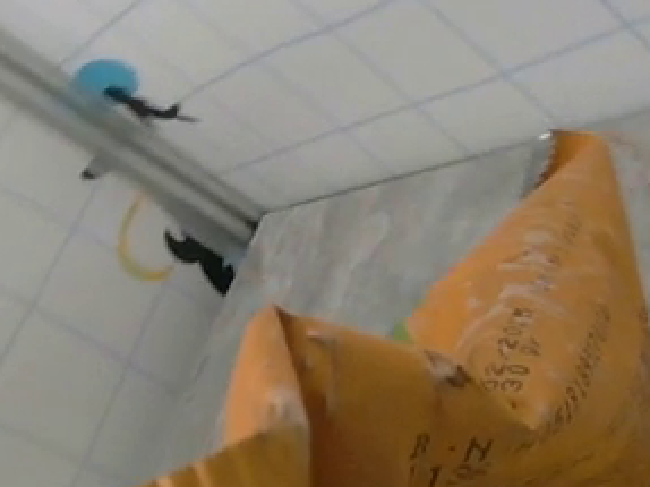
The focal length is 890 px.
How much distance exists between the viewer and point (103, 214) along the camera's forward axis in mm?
719

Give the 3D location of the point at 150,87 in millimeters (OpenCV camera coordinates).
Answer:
(-129, -115, 650)

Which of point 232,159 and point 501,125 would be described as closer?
point 501,125

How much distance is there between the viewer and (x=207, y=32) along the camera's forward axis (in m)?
0.558

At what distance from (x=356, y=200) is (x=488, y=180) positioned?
128 mm

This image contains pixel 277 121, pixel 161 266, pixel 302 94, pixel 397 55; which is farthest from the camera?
pixel 161 266

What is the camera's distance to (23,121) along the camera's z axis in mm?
689

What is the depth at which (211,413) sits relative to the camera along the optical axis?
0.613 m

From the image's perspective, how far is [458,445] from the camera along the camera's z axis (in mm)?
106

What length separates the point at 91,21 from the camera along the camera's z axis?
59.7 centimetres

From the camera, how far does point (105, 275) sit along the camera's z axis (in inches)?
28.12

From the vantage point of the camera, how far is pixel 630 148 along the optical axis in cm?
42.8

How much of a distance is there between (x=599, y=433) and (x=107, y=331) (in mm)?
621

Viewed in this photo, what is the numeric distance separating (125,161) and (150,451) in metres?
0.238

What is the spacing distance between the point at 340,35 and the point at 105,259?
308 millimetres

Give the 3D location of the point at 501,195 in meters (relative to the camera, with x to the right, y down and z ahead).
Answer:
(0.094, -0.025, 0.487)

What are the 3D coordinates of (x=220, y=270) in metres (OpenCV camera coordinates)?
(-0.092, 0.024, 0.777)

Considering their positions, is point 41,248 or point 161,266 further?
point 161,266

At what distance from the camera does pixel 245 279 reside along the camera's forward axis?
0.687 m

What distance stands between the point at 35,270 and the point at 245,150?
19.0 cm

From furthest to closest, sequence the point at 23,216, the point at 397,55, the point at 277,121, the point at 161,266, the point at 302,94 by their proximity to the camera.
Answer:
1. the point at 161,266
2. the point at 23,216
3. the point at 277,121
4. the point at 302,94
5. the point at 397,55

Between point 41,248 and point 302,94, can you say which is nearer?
point 302,94

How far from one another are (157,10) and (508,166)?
0.238 m
